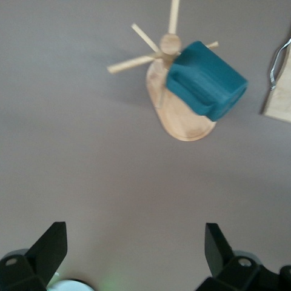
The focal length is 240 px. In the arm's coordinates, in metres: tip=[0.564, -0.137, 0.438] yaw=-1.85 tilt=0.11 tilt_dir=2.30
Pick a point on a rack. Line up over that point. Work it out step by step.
Rack: pixel (182, 121)
Going straight down, the gripper lands at: (156, 140)
Error right in the picture ≈ 0.063 m
Error up in the picture ≈ 0.049 m
Picture right, in the arm's axes = (cos(yaw), sin(yaw)) = (cos(-1.85), sin(-1.85)) = (-0.276, -0.961)
Picture up, in the arm's axes = (-sin(yaw), cos(yaw)) = (0.961, -0.276)
Move = error right * picture right + error up * picture up = 0.063 * (-0.276, -0.961) + 0.049 * (0.961, -0.276) = (0.030, -0.074) m
New position = tip + move = (0.564, -0.137) + (0.030, -0.074) = (0.594, -0.211) m
Length of the move = sqrt(0.030^2 + (-0.074)^2) = 0.080 m
Already lined up (within 0.02 m)? 0.080 >= 0.02, so no
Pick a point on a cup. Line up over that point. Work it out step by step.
Cup: pixel (206, 79)
Going straight down, the gripper lands at: (156, 140)
Error right in the picture ≈ 0.079 m
Error up in the picture ≈ 0.125 m
Picture right, in the arm's axes = (cos(yaw), sin(yaw)) = (cos(-1.85), sin(-1.85)) = (-0.276, -0.961)
Picture up, in the arm's axes = (-sin(yaw), cos(yaw)) = (0.961, -0.276)
Move = error right * picture right + error up * picture up = 0.079 * (-0.276, -0.961) + 0.125 * (0.961, -0.276) = (0.098, -0.110) m
New position = tip + move = (0.564, -0.137) + (0.098, -0.110) = (0.662, -0.247) m
Length of the move = sqrt(0.098^2 + (-0.110)^2) = 0.147 m
Already lined up (within 0.02 m)? 0.147 >= 0.02, so no
